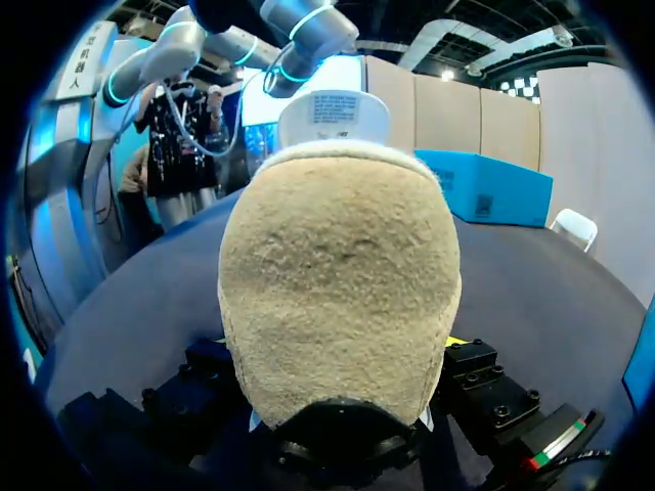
Find out if pixel (x=456, y=367) is farther than 100 mm from the camera
Answer yes or no. -> No
Is pixel (x=405, y=93) further back in the scene than pixel (x=485, y=295)? Answer yes or no. -> Yes
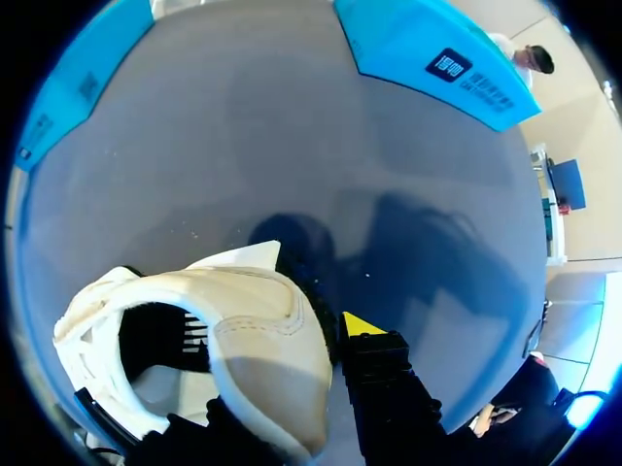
Find out if pixel (x=196, y=146) is farther than 80 mm from the camera
Answer yes or no. -> Yes
Is pixel (x=169, y=166) further back in the scene than pixel (x=456, y=309)? Answer yes or no. -> No
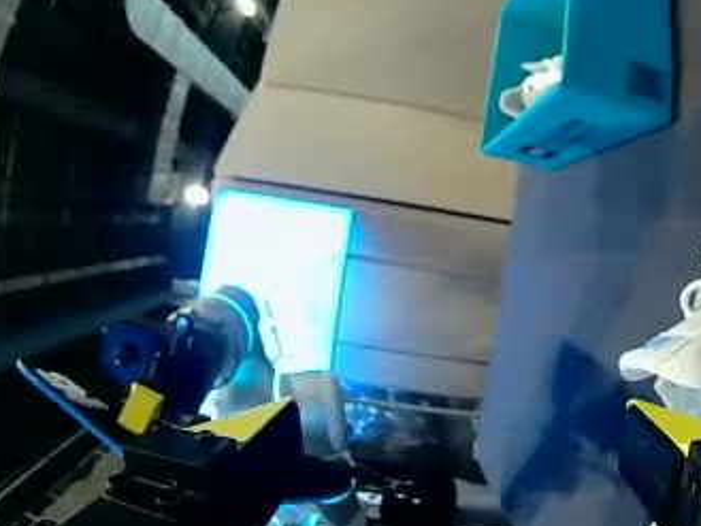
Find out if pixel (x=623, y=280) is farther than 740 mm from the camera
Answer yes or no. -> No
Is pixel (x=180, y=124) further back in the scene than pixel (x=427, y=369)? Answer yes or no. -> Yes
